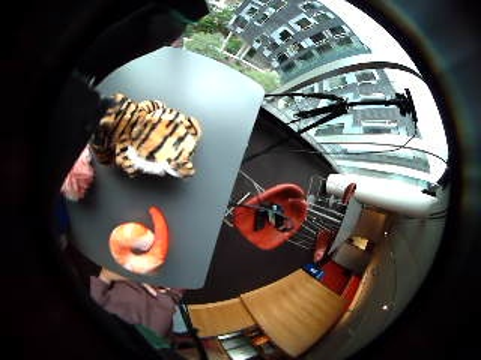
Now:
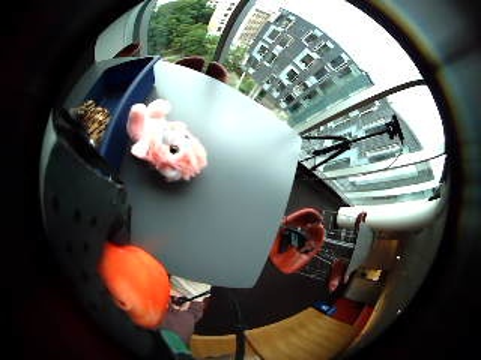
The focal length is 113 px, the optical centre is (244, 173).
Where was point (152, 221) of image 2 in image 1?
[89, 236]
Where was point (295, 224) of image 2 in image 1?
[273, 199]
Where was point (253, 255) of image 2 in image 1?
[184, 268]
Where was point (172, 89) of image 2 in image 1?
out of view
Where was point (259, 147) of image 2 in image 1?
hidden
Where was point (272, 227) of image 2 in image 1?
[202, 240]
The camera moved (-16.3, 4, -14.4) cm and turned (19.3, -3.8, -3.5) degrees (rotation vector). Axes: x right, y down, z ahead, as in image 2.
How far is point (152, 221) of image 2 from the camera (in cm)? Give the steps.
Match in image 1: (89, 236)
Lens distortion: too large to triangulate
Depth ≈ 18.8 cm
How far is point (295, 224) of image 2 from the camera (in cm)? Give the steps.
Match in image 1: (273, 199)
Lens distortion: too large to triangulate
Depth ≈ 76.6 cm
